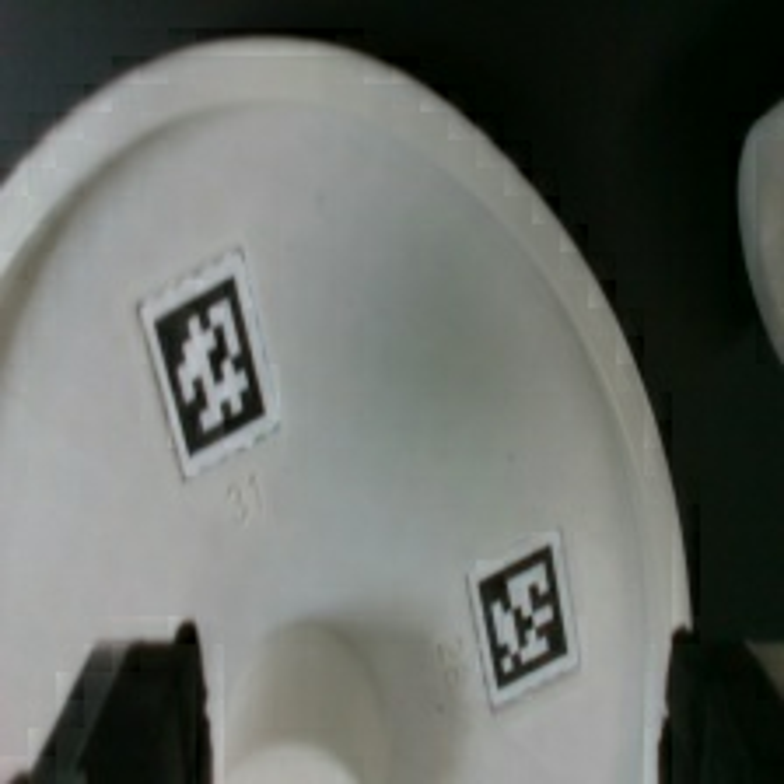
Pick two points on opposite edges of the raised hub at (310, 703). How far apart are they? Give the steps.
Real size ≈ 3.4 cm
Endpoints: (243, 703), (376, 703)
Size in pixels = 376 - 243 = 133 px
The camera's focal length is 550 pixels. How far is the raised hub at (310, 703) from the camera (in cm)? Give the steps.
Depth = focal length × real size / size in pixels = 550 × 3.4 / 133 = 14.1 cm
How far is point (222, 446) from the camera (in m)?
0.14
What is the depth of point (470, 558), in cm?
14.3
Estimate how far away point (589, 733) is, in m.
0.15
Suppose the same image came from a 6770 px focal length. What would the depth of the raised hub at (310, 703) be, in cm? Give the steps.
Depth = focal length × real size / size in pixels = 6770 × 3.4 / 133 = 173.1 cm
